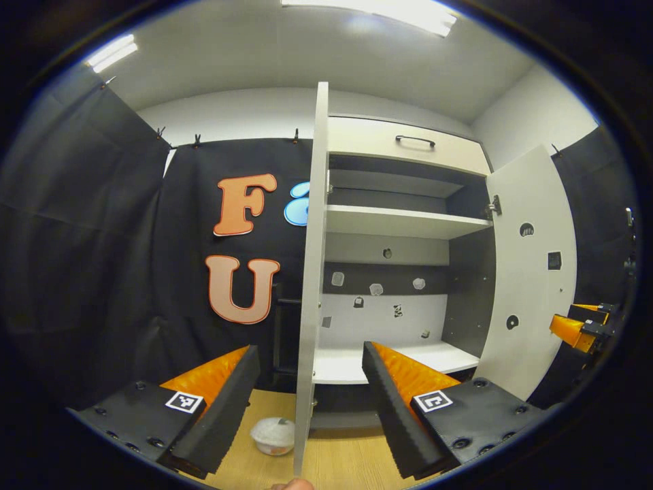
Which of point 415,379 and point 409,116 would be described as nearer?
point 415,379

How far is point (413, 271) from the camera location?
646mm

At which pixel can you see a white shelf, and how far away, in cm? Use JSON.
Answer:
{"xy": [405, 221], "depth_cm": 45.5}

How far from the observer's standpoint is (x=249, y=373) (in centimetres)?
12.0

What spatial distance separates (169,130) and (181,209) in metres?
1.342

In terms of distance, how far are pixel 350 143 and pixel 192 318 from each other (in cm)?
92.5

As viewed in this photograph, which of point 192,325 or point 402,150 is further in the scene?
point 192,325

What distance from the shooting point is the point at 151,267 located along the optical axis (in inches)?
25.78

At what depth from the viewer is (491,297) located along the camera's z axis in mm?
403

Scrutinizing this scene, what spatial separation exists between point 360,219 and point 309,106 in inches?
58.45

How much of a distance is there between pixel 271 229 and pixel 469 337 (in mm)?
783

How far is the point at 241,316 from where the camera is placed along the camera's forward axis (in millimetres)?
758

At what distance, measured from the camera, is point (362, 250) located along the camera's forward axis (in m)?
0.653

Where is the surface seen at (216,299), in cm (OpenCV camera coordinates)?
(-43.2, 24.4, 75.8)

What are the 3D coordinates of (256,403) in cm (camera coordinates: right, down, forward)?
(-25.3, 70.0, 59.9)

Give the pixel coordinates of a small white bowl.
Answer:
(273, 435)

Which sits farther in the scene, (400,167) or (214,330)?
(214,330)

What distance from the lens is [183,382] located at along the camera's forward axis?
8.2cm

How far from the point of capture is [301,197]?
81.9 centimetres

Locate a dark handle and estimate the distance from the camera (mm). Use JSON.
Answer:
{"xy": [415, 139], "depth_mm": 407}
